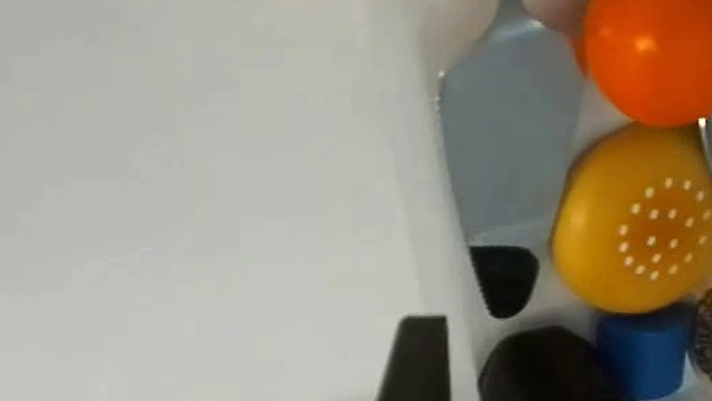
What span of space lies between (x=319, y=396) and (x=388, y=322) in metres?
0.036

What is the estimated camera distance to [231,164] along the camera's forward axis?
31.3 centimetres

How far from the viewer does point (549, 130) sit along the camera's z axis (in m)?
0.322

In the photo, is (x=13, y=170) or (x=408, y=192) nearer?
(x=13, y=170)

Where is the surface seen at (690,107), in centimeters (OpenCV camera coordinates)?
(10.5, -2.9, 31.0)

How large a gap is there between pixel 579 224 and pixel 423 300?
61 mm

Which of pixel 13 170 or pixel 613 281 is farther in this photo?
pixel 613 281

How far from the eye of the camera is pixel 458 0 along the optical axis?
0.306m

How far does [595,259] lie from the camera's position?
0.338 metres

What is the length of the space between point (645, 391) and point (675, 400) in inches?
1.74

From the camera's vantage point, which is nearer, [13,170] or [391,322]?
[13,170]

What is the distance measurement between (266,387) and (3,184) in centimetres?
10.8

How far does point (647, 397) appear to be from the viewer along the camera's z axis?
1.228ft

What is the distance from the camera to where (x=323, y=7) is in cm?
29.9

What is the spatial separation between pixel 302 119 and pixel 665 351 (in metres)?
0.160

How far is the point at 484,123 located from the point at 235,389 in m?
0.122

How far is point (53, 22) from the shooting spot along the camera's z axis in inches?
11.10

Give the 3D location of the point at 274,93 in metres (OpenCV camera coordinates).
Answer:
(-0.023, -0.031, 0.307)

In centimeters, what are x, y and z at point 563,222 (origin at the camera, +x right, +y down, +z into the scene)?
(7.0, 0.7, 33.7)

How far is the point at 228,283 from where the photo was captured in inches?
13.02

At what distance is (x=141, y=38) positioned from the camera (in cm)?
28.9
